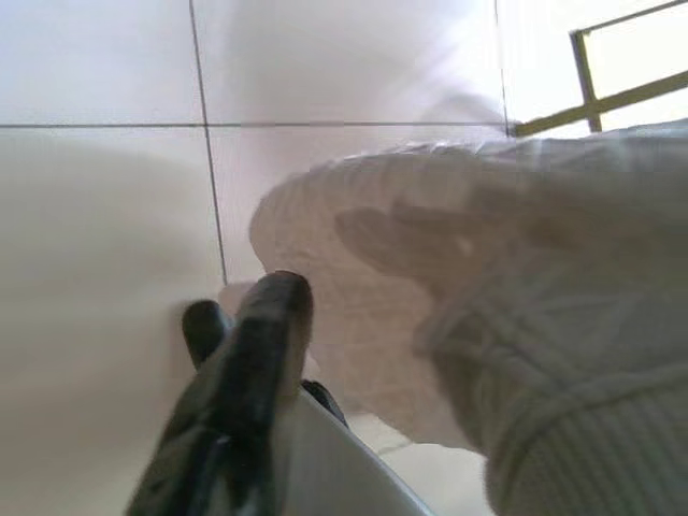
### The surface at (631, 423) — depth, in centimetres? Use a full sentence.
The distance from the camera to the surface at (631, 423) is 8.3 centimetres.

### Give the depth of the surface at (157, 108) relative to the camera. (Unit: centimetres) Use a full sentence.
Along the camera's viewing axis, the surface at (157, 108) is 57.7 centimetres out.

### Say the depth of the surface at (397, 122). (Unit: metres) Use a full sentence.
The surface at (397, 122) has a depth from the camera of 0.743 metres.

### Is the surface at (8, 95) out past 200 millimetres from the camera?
yes

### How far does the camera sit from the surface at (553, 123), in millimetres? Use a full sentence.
From the viewpoint of this photo, the surface at (553, 123) is 814 millimetres away.

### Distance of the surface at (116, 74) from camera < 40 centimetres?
no

